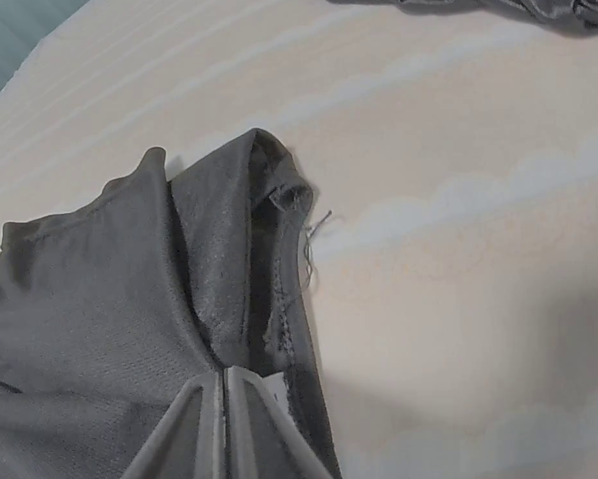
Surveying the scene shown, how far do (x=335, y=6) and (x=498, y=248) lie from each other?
0.190 m

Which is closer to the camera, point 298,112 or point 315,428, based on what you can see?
point 315,428

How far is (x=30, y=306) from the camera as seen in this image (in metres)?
0.153

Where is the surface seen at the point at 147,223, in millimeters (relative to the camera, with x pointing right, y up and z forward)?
(-69, 7, 142)

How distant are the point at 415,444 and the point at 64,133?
15.13 inches

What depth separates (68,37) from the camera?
634 mm

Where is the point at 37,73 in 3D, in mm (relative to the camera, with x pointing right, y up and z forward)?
(-633, 410, 595)

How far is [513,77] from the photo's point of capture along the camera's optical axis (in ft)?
0.419

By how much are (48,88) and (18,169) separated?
0.824 ft

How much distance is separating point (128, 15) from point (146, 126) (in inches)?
15.76

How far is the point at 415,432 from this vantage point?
0.090 metres

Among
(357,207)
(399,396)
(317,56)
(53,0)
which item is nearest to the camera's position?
(399,396)

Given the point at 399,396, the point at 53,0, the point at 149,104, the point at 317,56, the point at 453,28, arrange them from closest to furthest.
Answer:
the point at 399,396, the point at 453,28, the point at 317,56, the point at 149,104, the point at 53,0

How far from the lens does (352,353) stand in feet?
0.351

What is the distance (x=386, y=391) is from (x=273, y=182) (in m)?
0.085

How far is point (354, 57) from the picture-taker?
0.170 metres

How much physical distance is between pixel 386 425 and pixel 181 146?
17.3cm

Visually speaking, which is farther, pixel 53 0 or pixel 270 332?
pixel 53 0

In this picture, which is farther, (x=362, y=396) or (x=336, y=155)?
(x=336, y=155)

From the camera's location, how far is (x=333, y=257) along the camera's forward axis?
0.408ft

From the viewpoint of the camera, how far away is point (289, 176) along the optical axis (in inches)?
5.34

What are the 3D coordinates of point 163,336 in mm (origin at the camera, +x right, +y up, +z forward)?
(-49, -37, 116)

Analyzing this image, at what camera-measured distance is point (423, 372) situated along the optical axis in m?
0.097
